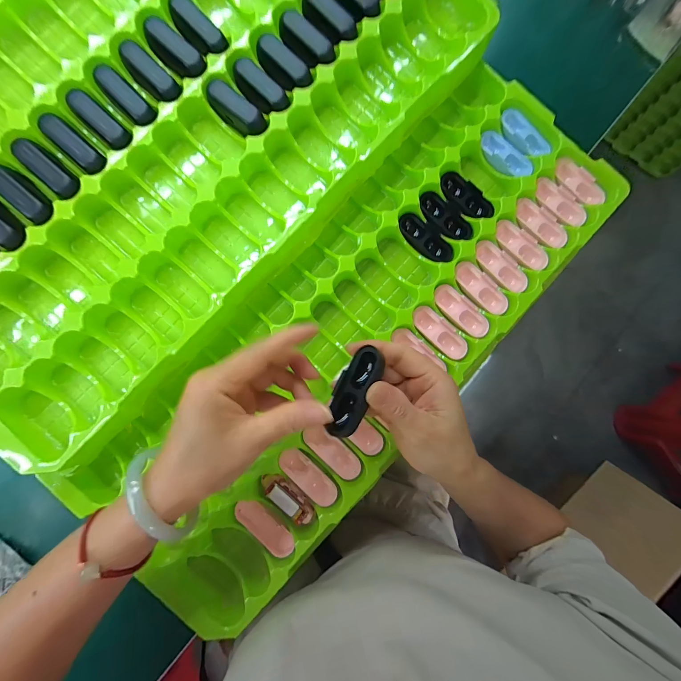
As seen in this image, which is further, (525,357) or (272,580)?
(525,357)

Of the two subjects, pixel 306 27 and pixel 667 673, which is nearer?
pixel 667 673

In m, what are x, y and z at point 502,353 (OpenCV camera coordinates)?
(0.557, 0.044, 1.035)

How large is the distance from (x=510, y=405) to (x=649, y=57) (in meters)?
0.885

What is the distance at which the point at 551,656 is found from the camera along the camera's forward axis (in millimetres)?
174

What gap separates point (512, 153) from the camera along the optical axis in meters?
0.308

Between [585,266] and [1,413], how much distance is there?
1.485 m

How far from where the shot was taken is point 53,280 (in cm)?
26.1

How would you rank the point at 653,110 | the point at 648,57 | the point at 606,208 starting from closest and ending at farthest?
the point at 606,208 → the point at 648,57 → the point at 653,110

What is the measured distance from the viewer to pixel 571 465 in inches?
34.84

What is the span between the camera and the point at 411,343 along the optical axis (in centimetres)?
29.3

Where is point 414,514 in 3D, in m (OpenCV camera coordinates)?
(0.098, 0.229, 0.396)

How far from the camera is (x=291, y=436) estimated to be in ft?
0.925

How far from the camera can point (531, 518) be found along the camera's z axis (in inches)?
11.32

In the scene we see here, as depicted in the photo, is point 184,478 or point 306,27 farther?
point 306,27

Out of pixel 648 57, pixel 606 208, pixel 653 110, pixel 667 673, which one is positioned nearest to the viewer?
pixel 667 673

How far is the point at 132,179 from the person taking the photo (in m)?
0.268

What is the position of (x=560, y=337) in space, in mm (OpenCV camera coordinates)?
(744, -11, 1019)

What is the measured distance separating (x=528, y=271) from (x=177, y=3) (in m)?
0.397

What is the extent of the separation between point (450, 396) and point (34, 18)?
47.3 cm

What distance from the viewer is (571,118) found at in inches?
16.61

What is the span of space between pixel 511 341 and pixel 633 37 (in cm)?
80.1

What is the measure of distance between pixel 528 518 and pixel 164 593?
0.326 meters
